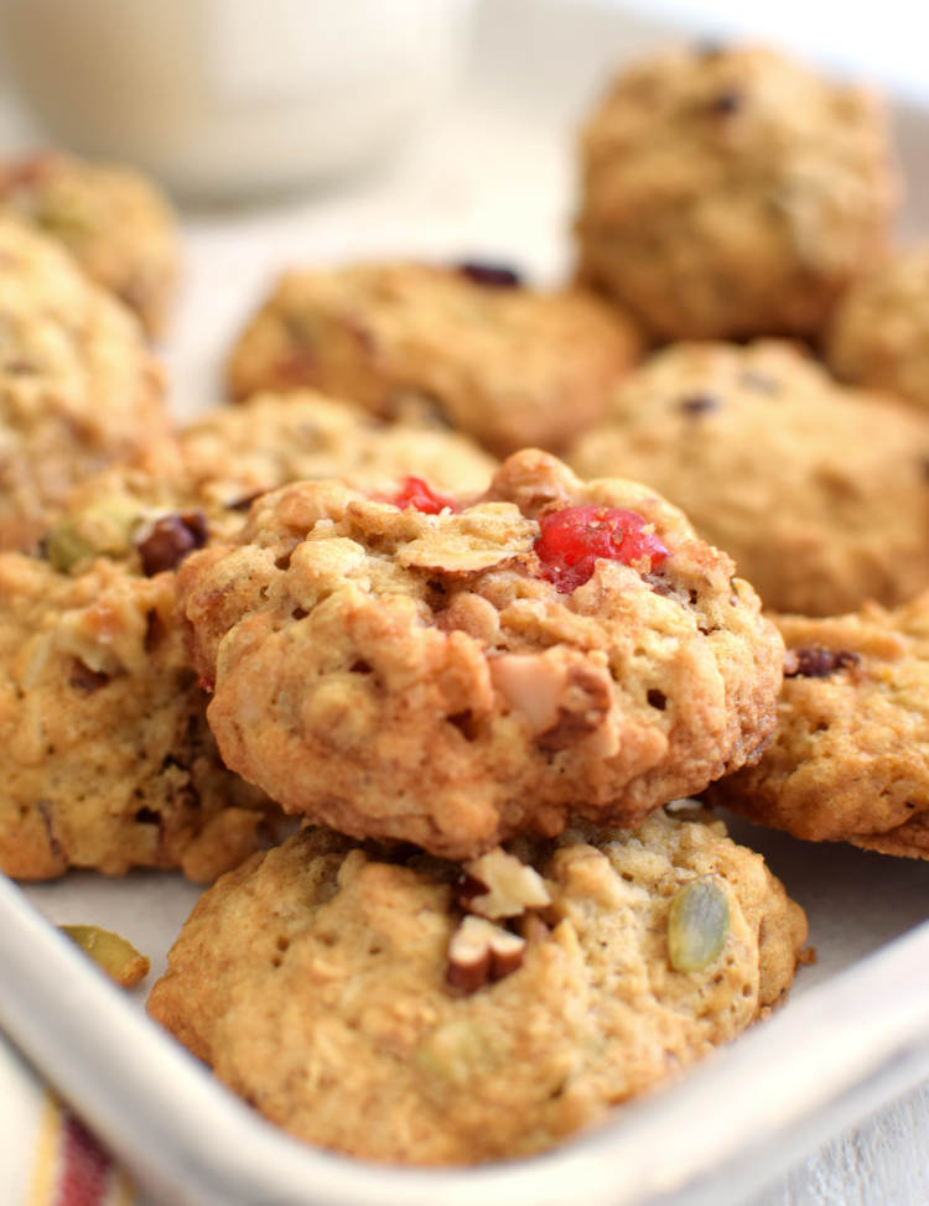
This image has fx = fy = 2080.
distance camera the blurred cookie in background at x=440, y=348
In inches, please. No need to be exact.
13 in
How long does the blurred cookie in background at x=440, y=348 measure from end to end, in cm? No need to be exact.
6 cm
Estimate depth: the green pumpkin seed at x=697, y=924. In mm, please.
207 mm
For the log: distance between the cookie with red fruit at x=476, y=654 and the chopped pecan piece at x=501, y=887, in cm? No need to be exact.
2 cm
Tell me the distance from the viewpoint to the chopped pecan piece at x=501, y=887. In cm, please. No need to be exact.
20 cm
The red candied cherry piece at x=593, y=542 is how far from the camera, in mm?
217 mm
